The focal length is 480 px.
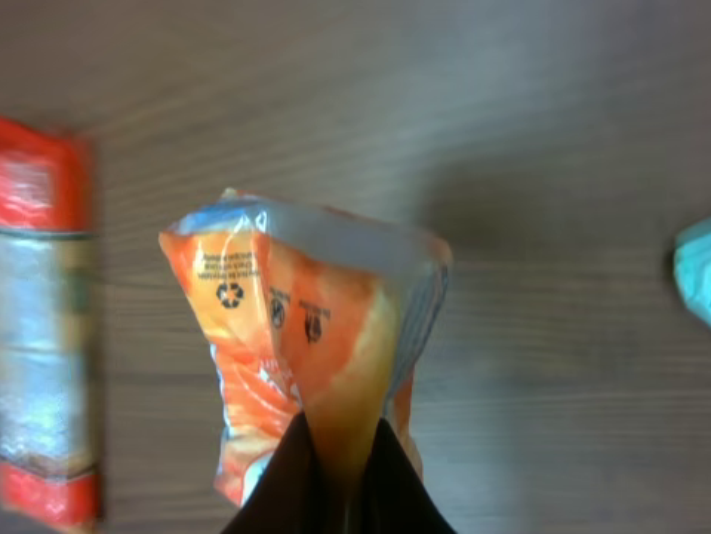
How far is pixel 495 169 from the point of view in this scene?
24.1cm

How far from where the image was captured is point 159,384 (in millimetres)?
326

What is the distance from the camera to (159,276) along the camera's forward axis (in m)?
0.302

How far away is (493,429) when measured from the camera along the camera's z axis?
279 millimetres

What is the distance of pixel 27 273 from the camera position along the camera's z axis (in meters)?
0.295

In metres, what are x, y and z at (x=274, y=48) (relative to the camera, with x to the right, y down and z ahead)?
(-0.042, -0.114, 0.248)

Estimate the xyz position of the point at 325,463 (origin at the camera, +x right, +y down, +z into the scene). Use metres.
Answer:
(-0.005, 0.032, 0.079)

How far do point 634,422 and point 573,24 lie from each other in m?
0.204

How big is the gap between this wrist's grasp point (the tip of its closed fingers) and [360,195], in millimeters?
180

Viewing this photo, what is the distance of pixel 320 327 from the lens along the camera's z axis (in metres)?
0.081

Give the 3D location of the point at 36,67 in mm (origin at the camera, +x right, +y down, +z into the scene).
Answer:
(-192, -120, 282)

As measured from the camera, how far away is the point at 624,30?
0.698 ft

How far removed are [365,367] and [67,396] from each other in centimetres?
32.9

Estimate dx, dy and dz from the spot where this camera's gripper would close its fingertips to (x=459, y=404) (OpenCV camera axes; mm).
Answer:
(62, 45, 185)

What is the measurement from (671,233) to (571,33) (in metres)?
0.106

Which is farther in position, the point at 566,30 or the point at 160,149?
the point at 160,149

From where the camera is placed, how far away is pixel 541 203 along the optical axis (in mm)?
240

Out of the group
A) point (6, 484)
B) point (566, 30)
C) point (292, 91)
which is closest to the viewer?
point (566, 30)

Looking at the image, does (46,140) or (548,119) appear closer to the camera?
(548,119)

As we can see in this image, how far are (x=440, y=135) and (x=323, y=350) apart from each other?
18.7 centimetres

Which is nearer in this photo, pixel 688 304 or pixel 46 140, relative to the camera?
pixel 688 304

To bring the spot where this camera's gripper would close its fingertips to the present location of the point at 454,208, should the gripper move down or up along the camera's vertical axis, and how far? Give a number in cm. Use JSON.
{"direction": "up", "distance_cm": 6.5}

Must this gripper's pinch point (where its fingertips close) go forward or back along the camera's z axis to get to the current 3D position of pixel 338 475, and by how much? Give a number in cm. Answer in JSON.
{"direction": "back", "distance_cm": 1.7}

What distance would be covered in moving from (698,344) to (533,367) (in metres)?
0.079

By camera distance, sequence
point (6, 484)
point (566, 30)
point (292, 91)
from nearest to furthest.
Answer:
point (566, 30), point (292, 91), point (6, 484)

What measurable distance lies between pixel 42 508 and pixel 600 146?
0.434 m

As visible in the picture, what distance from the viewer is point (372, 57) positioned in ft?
0.785
